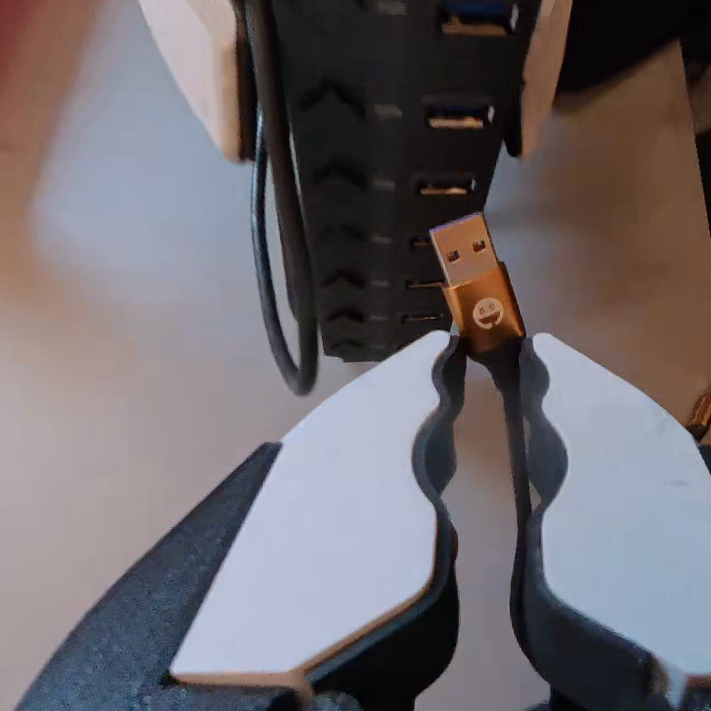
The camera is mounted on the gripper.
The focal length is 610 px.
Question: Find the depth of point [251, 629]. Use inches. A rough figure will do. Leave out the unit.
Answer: 3

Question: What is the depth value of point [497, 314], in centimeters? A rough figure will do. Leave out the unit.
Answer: 13

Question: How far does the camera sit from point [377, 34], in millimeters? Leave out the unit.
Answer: 114

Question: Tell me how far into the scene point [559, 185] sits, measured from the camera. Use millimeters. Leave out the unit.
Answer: 283

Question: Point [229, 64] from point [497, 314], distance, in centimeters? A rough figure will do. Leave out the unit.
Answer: 7

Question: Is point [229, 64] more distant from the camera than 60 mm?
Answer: yes

